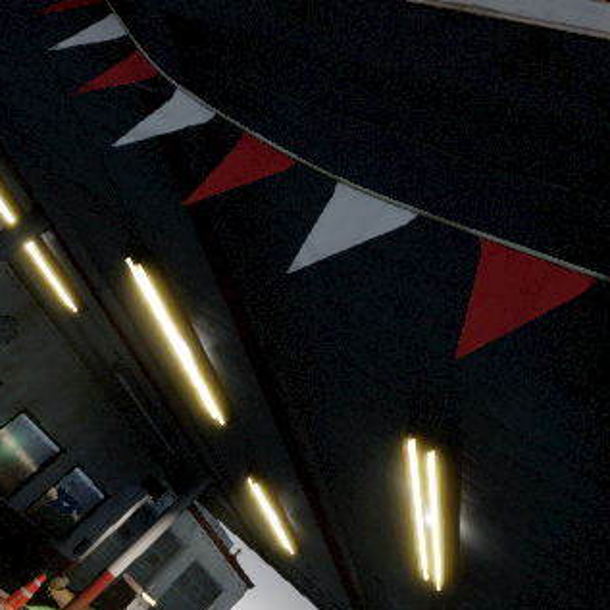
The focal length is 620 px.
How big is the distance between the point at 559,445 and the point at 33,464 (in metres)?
13.0

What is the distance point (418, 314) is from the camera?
3642mm

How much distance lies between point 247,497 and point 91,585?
3.23m

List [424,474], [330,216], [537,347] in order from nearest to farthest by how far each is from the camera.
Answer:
[330,216] → [537,347] → [424,474]

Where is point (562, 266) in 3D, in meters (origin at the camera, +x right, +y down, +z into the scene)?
(0.62, -0.09, 1.48)

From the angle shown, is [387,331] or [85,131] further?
[85,131]

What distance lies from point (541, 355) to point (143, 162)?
3.49m

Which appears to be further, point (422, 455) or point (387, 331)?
point (422, 455)

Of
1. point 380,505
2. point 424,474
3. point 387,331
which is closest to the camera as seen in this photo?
point 387,331

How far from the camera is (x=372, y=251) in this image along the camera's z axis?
3587 mm

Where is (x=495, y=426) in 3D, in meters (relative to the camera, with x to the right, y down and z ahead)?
(1.21, 0.78, 3.79)

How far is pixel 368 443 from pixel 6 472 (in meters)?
10.7

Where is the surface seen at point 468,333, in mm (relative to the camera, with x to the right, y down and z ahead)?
(379, 71, 1404)

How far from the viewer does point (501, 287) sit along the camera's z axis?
149 centimetres

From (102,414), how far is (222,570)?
1148 cm

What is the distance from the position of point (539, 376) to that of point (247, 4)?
7.22ft

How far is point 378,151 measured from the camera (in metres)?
3.04

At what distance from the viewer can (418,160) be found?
2.88m

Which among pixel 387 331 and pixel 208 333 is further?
pixel 208 333

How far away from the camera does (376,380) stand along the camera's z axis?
459 centimetres

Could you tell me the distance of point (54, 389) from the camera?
1326 cm

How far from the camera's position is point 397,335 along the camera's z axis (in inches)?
156

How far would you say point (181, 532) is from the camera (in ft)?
65.7
